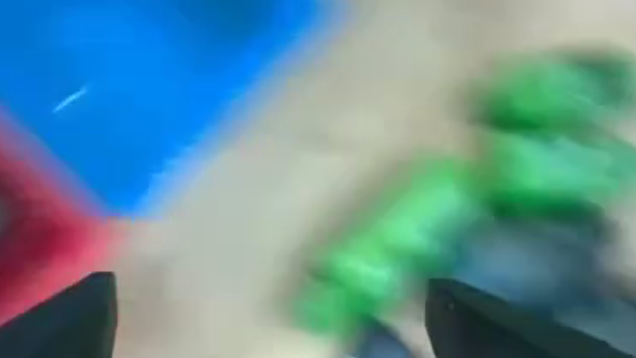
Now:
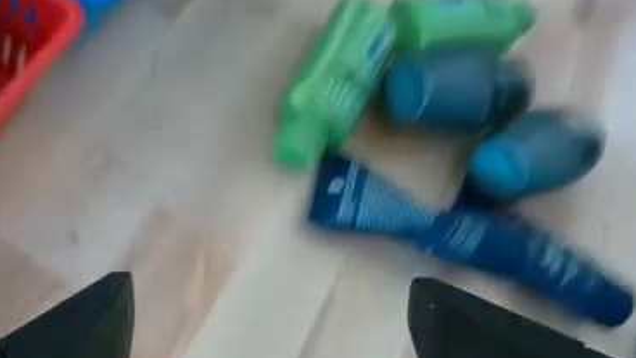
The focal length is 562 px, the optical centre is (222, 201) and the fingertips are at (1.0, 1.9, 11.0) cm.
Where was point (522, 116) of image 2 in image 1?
[603, 293]
